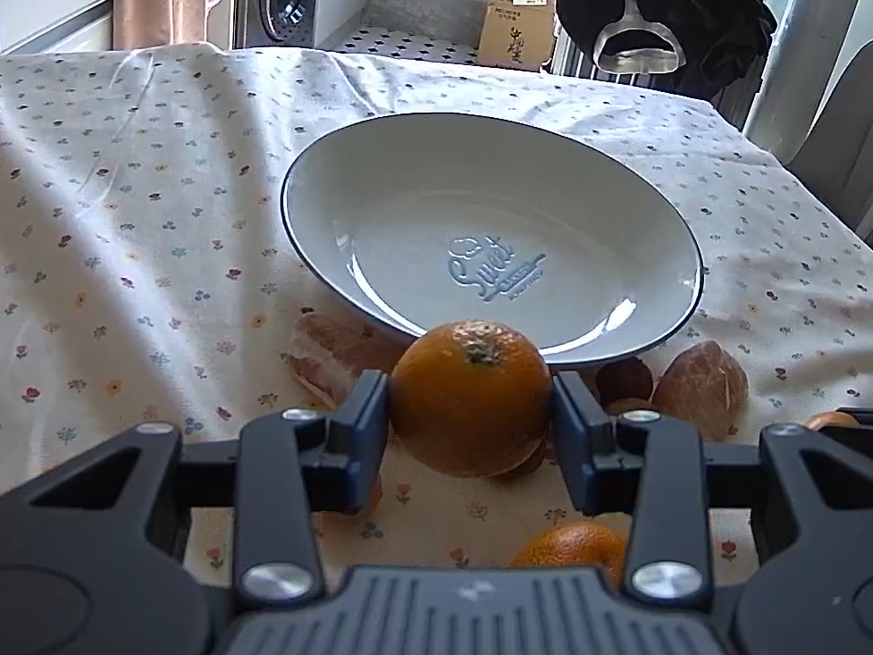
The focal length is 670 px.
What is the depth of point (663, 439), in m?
0.092
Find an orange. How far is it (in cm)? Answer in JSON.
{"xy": [473, 384], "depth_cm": 13.0}
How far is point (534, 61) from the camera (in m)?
2.535
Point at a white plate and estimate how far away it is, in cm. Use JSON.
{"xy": [433, 219], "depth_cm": 35.9}
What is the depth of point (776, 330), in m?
0.346
